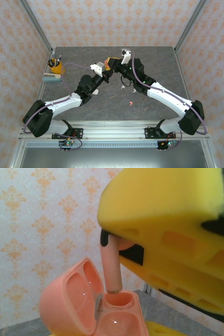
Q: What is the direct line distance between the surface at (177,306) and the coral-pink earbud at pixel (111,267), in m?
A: Roughly 0.788 metres in a straight line.
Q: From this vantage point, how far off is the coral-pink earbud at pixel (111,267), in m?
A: Estimated at 0.065 metres.
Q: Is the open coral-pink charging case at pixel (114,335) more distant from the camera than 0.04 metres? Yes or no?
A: yes
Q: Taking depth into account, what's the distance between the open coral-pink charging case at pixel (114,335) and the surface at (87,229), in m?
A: Just about 0.556 metres.
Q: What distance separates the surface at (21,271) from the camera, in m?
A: Maybe 0.505 metres.
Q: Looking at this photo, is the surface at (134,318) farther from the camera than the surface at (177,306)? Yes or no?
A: no
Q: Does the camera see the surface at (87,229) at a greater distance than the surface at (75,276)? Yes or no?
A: yes
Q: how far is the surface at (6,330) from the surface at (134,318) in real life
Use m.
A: Close to 0.554 metres.
